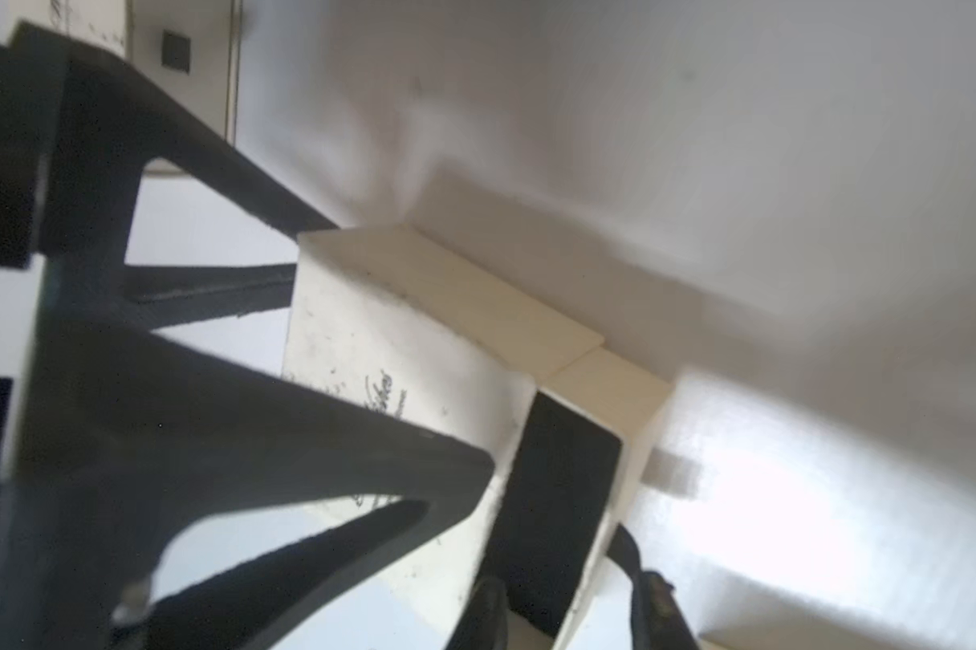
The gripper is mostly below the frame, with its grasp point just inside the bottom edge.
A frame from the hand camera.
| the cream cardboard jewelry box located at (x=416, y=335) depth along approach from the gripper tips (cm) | 4 |
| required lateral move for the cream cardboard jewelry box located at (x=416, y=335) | left |
